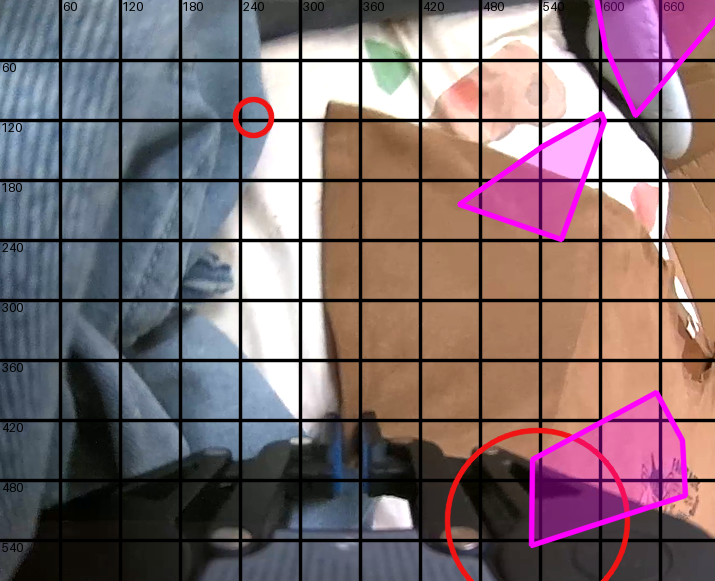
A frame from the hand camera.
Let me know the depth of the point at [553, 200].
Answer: 9.6 in
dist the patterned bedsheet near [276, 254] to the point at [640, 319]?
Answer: 12.6 in
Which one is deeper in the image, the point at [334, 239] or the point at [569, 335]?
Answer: The point at [569, 335]
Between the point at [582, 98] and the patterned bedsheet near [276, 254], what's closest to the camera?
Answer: The patterned bedsheet near [276, 254]
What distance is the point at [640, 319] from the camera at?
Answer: 11.5 in
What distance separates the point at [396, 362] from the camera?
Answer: 7.0 in
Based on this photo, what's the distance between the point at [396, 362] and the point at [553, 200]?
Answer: 6.6 in
